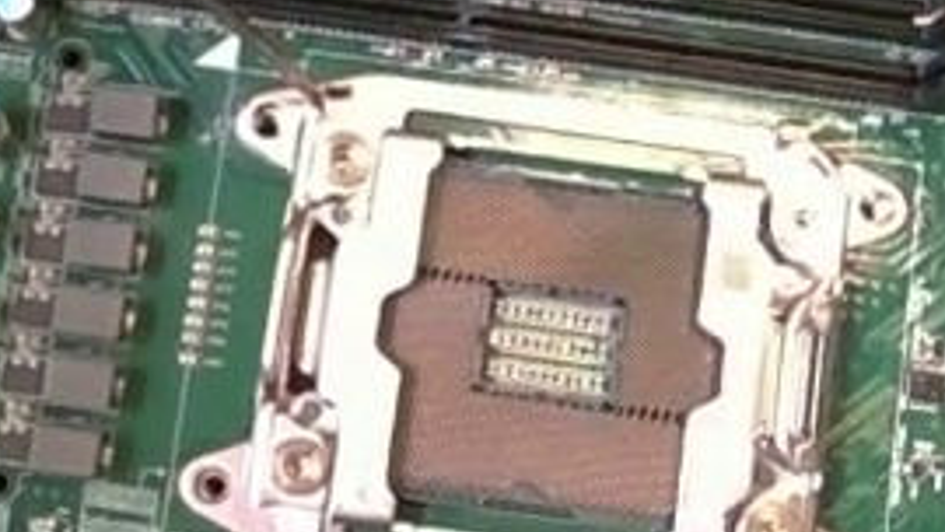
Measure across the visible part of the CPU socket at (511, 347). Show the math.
Physical size ≈ 8.2 cm
Opposite edges: (269, 323), (822, 379)
Size in the image = √((822 - 269)² + (379 - 323)²) = 556 px
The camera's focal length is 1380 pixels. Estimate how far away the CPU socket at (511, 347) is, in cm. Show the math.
Depth = focal length · physical size / size in the image = 1380 · 8.2 / 556 = 20.4 cm
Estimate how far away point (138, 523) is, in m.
0.208
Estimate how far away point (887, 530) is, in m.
0.205
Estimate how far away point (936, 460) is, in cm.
20.6
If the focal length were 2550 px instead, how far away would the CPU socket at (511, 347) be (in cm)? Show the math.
Depth = focal length · physical size / size in the image = 2550 · 8.2 / 556 = 37.6 cm
